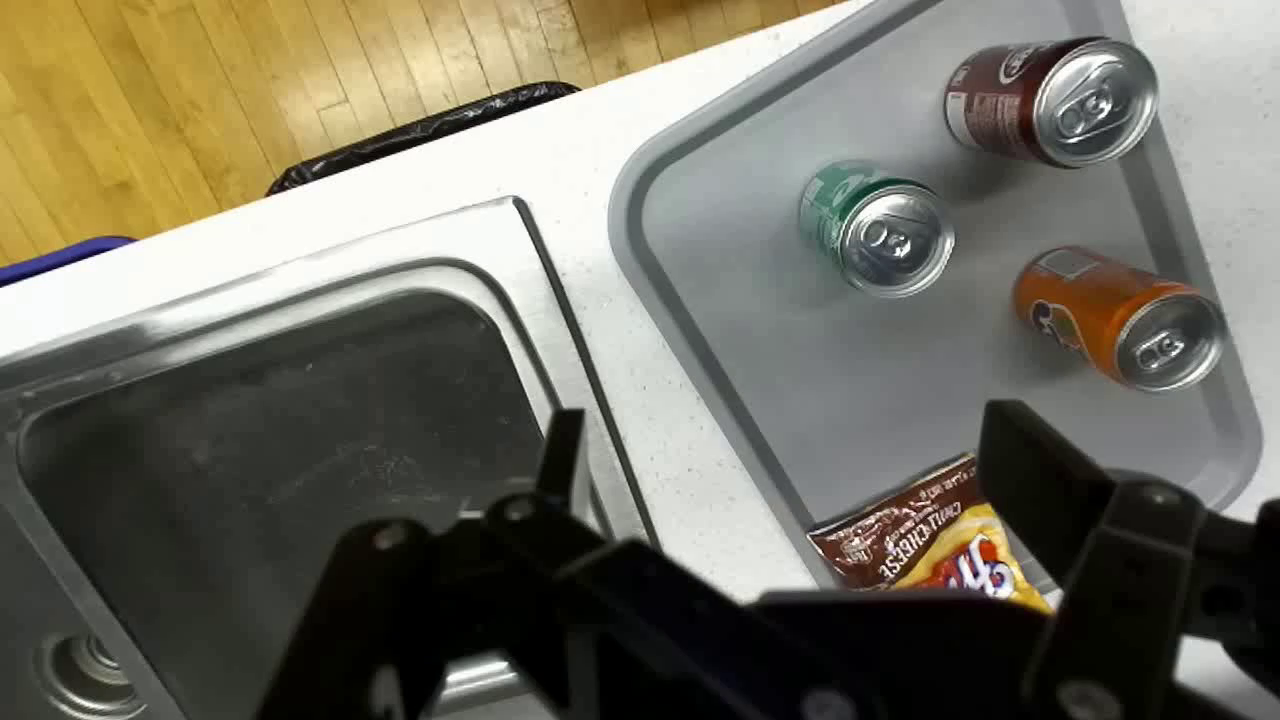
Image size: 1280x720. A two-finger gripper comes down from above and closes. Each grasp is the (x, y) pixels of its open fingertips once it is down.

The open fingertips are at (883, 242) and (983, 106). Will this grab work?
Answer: No

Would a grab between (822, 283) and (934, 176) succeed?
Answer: Yes

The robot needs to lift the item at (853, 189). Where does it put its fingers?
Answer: [[831, 293], [924, 163]]

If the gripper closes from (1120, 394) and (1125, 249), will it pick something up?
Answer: Yes

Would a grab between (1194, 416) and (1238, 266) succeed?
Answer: No

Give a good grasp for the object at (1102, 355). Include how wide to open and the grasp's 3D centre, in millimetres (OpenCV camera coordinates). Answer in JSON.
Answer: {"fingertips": [[1086, 385], [1179, 259]], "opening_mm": 79, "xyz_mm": [259, -14, 391]}

